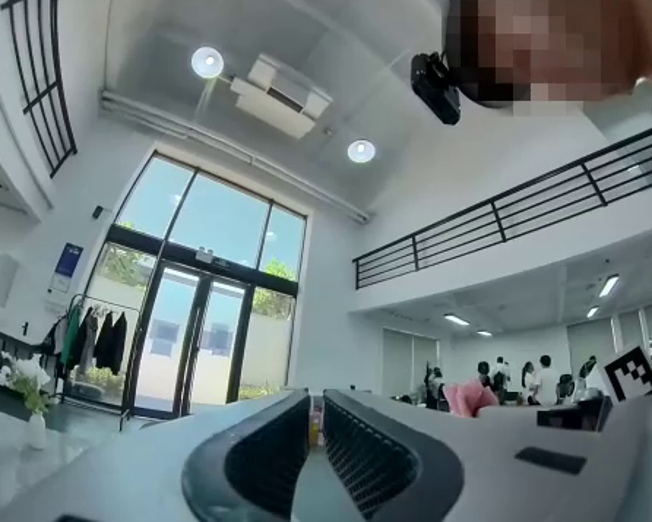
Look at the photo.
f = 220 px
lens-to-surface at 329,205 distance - 5.7 meters
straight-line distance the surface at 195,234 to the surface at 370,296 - 3.7 meters
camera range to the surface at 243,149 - 4.0 meters
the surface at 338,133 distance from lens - 5.0 meters
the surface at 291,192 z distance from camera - 5.0 meters
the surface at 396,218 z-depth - 5.0 meters
